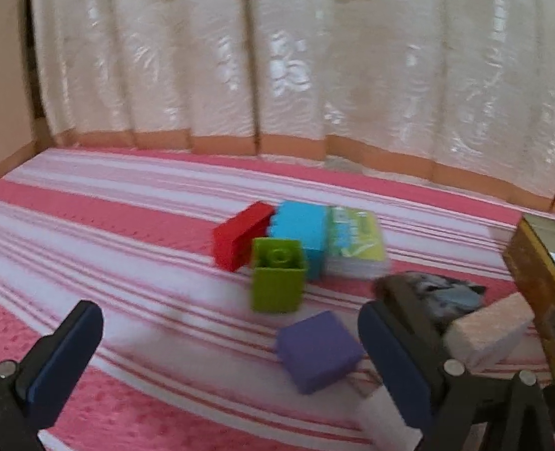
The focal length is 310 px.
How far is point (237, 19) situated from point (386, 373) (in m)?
0.361

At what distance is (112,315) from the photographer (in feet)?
0.596

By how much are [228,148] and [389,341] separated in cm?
36.8

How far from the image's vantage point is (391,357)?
8.6 cm

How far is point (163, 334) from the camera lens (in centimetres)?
17.7

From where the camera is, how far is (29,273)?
195 millimetres

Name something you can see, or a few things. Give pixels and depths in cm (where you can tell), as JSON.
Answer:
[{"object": "purple block", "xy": [319, 349], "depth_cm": 16.0}, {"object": "red brick", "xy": [241, 234], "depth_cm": 21.8}, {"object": "blue brick", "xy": [301, 232]}, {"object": "green-white card pack", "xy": [356, 247], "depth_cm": 23.1}, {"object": "pale wooden block", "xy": [489, 332]}, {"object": "pink striped cloth", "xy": [88, 234], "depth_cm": 25.0}]

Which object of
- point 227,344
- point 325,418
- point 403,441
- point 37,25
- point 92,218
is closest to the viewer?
point 403,441

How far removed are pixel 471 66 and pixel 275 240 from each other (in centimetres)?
34.7

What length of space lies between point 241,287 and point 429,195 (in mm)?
290

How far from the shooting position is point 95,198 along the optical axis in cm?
30.2

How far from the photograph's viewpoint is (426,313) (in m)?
0.178

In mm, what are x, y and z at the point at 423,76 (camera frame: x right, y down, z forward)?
(183, -174, 308)

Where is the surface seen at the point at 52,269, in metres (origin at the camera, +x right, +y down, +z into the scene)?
(-0.186, 0.040, 0.205)

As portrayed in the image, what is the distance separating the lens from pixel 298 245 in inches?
7.84

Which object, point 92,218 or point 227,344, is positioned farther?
point 92,218

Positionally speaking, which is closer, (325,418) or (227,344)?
(325,418)

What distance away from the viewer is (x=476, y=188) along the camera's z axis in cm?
39.1
